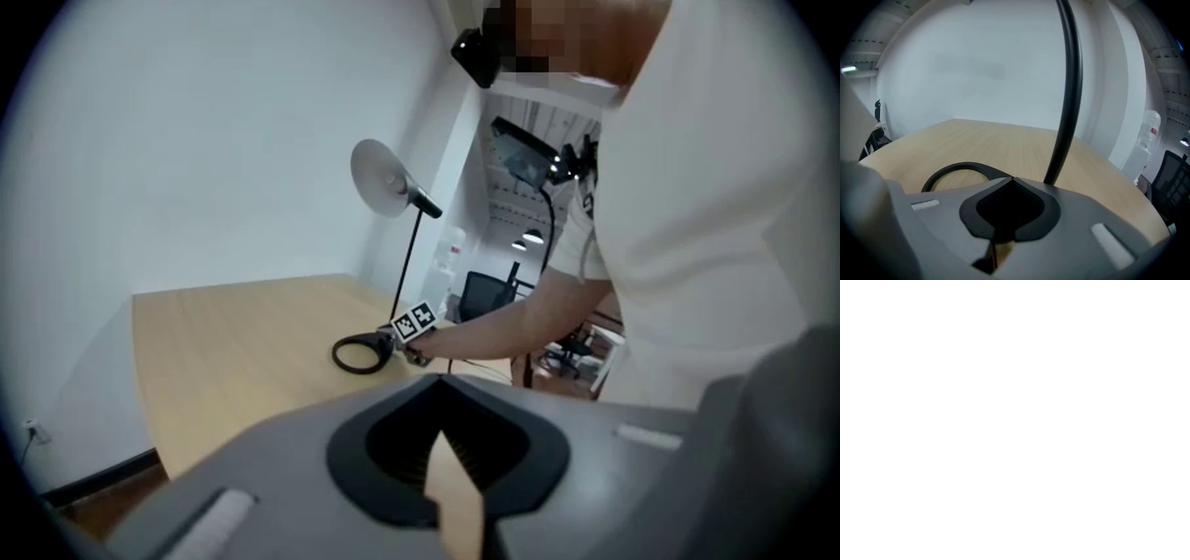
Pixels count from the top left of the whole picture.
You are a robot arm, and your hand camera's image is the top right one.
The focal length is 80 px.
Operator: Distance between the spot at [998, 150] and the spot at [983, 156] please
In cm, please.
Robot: 4.2
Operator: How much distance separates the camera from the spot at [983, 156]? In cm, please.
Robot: 17.3
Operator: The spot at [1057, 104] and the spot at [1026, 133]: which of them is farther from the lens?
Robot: spot at [1057, 104]
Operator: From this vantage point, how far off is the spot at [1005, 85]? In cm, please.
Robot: 44.8
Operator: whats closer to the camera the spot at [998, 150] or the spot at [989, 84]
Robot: spot at [998, 150]
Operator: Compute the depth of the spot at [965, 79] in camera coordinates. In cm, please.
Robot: 42.9
